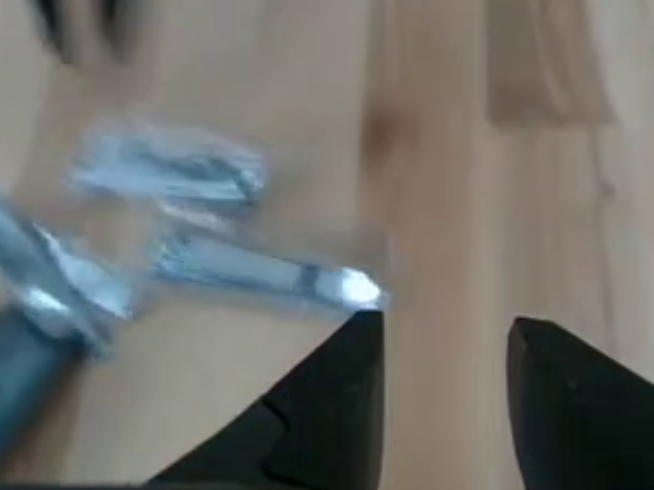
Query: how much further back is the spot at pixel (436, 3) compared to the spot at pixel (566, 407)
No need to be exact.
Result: 178 mm.
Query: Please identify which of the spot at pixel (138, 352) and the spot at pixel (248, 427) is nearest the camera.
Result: The spot at pixel (248, 427).
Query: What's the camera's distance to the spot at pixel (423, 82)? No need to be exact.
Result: 244 mm.
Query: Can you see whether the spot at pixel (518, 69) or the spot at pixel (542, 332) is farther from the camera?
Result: The spot at pixel (518, 69).
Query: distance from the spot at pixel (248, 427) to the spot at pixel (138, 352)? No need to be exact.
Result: 174 mm.
